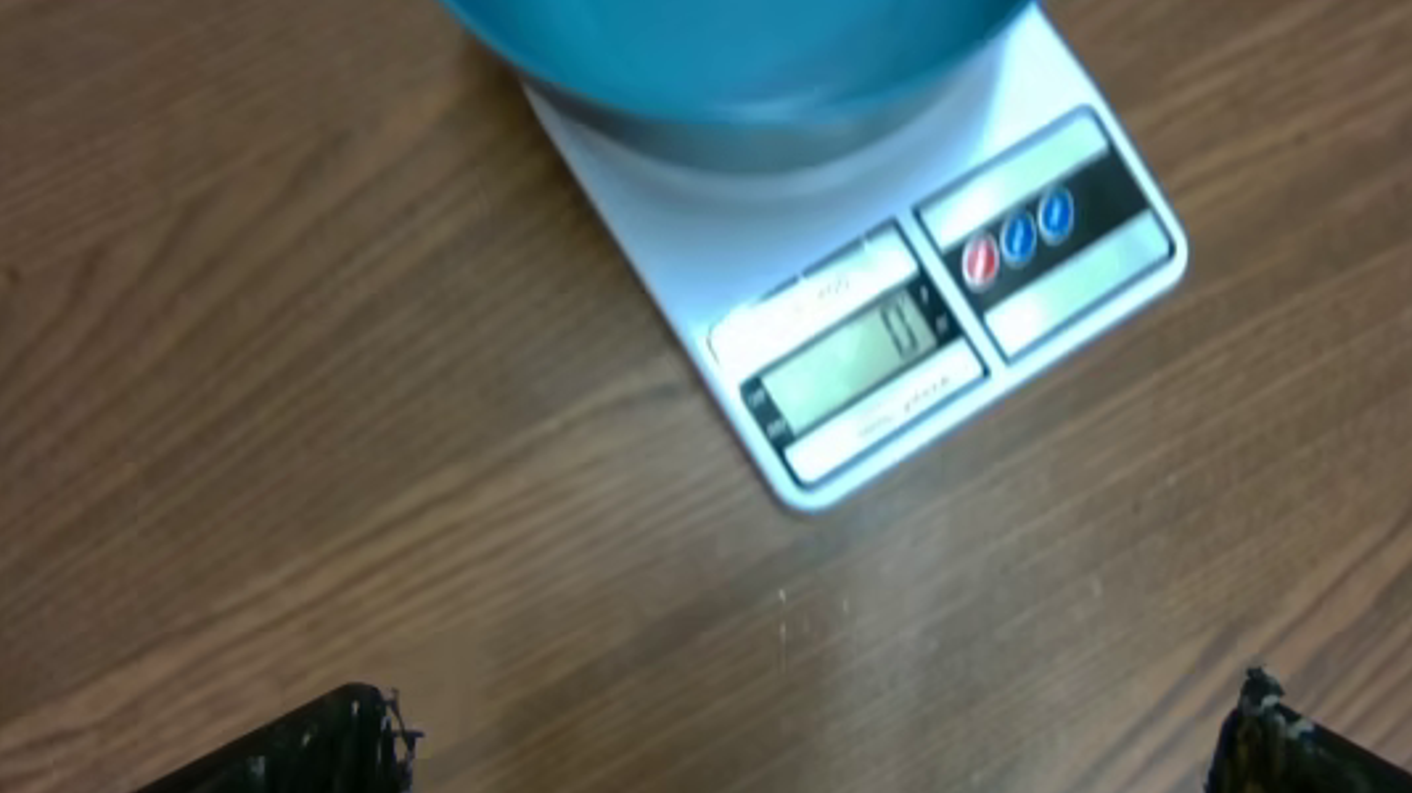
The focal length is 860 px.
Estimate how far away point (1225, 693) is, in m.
0.264
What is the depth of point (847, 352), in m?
0.255
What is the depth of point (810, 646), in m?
0.260
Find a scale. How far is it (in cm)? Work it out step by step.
Location: (876, 284)
Opposite edges: (665, 310), (1074, 56)
Size in pixels = √((1074 − 665)² + (310 − 56)²) = 481 px
Real size ≈ 15.1 cm
Distance = focal length × real size / size in pixels = 860 × 15.1 / 481 = 27.0 cm
